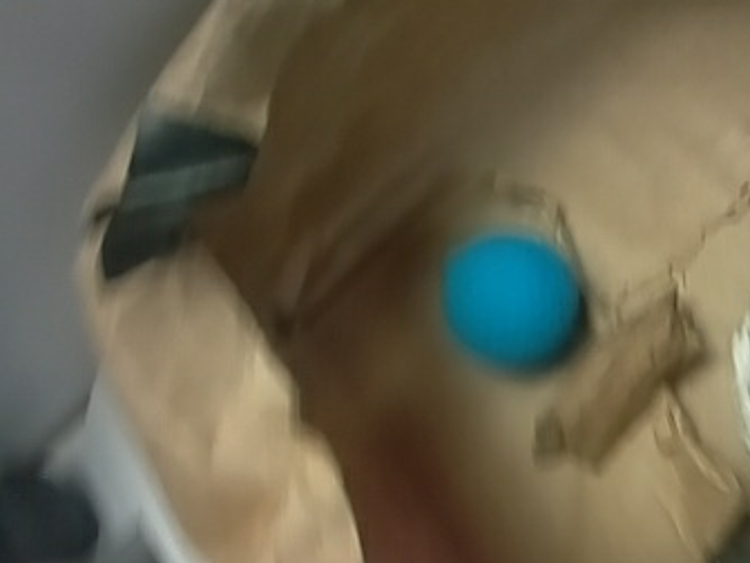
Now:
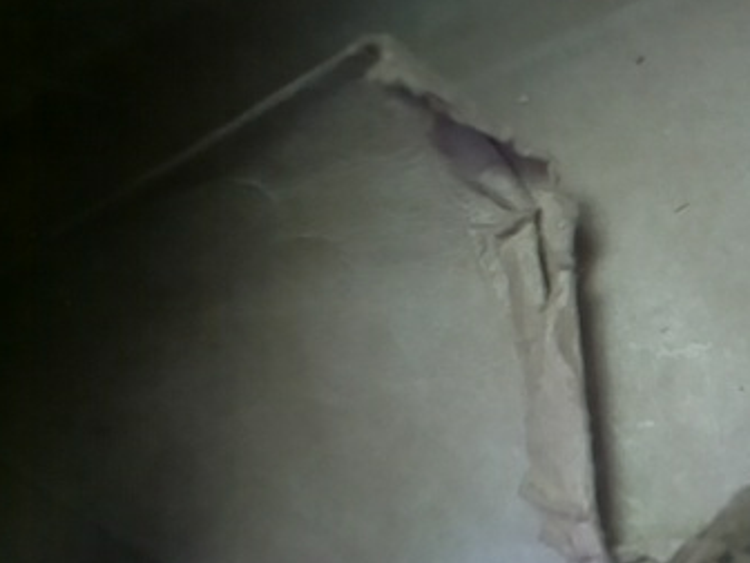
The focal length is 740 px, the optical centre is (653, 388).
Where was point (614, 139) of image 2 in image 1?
[557, 180]
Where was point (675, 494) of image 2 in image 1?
[607, 281]
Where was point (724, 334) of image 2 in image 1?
[608, 232]
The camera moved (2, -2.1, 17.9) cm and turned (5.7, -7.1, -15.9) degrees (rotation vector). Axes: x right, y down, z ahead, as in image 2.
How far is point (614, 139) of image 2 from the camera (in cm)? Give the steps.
Same point in image 1: (557, 180)
Lens distortion: small
With the camera's turn undone = (557, 180) rotated by (-5.7, 7.1, 15.9) degrees = (698, 252)
Disparity in y = 252 - 139 = 113 px
Pixels from centre = 252 - 388 = -136 px
Depth = (focal length × move down - pixels from centre × move ahead) / disparity = (740 × (-2.1) - (-136) × 17.9) / 113 = (-1554 - (-2434.4)) / 113 = 880.4 / 113 = 7.8 cm
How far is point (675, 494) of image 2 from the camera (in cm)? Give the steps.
Same point in image 1: (607, 281)
Lens distortion: small
With the camera's turn undone = (607, 281) rotated by (-5.7, 7.1, 15.9) degrees = (718, 359)
Disparity in y = 359 - 494 = -135 px
Pixels from centre = 359 - 388 = -29 px
Depth = (focal length × move down - pixels from centre × move ahead) / disparity = (740 × (-2.1) - (-29) × 17.9) / (-135) = (-1554 - (-519.1)) / (-135) = -1034.9 / (-135) = 7.7 cm
